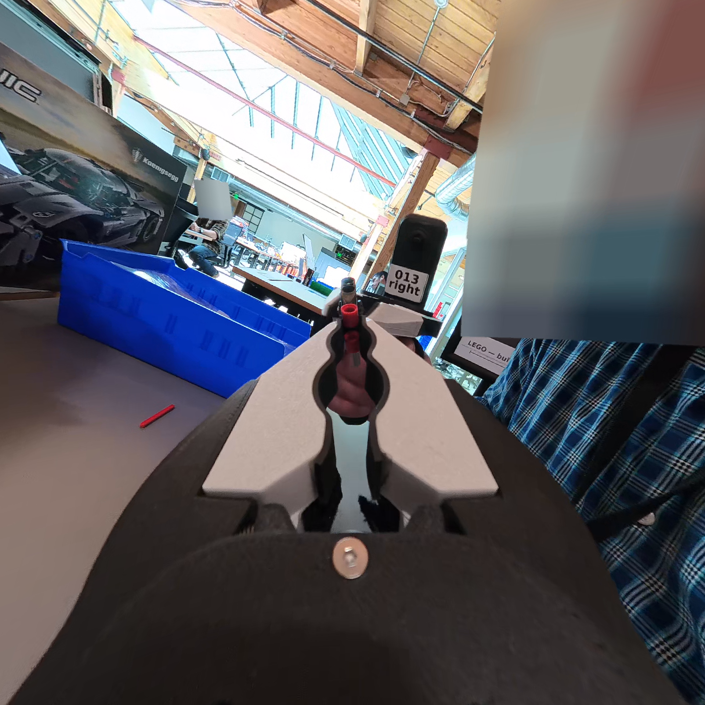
Question: What's the camera depth reading for the point at (38, 299), in centimeters? Leave out the unit.
Answer: 39.6

Question: distance from camera to the point at (454, 502), in centimeters? Leave out the unit.
Answer: 6.2

Question: For this image, determine the depth of the point at (387, 138). Measure in centimeters. Leave out the unit.
Answer: 463.5

Question: At what distance from the camera does the point at (412, 35) appear, in centimeters? Leave out the unit.
Answer: 302.3

Question: What's the z-distance of the point at (447, 365) from the camera, in centimeters? Leave out the unit.
Answer: 355.3

Question: Check: the point at (57, 229) nearer than 21 cm to camera? Write 1 for yes and 0 for no.
Answer: 0

Question: Estimate depth: the point at (276, 404). Measure in centimeters. Leave out the unit.
Answer: 8.5

Question: how far is it the point at (57, 229) to the point at (454, 502)
Measure in centimeters. Leave out the unit.
Answer: 58.2

